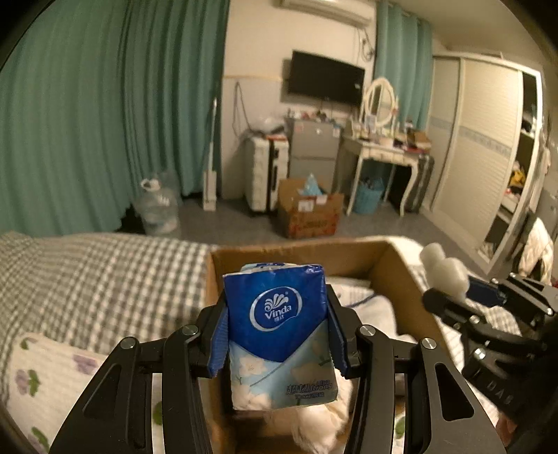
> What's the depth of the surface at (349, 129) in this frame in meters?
The z-distance from the camera to the surface at (349, 129) is 1.74 meters.
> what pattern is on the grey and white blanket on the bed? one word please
checked
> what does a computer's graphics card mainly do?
renders images for the display
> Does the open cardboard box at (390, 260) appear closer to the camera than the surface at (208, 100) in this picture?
Yes
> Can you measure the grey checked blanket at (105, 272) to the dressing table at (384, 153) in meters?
A string stretched from the grey checked blanket at (105, 272) to the dressing table at (384, 153) would measure 1.98 meters.
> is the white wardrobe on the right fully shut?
no, it's partly open and you can see things on the shelves inside.
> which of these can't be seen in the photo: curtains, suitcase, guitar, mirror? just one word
guitar
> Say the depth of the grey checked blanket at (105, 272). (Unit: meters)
From the look of it, the grey checked blanket at (105, 272) is 0.26 meters from the camera.
